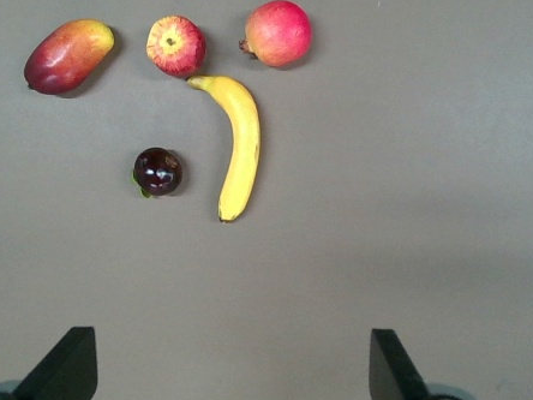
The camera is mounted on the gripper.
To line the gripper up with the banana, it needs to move 3.0 cm to the left.
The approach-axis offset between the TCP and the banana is 42.1 cm.
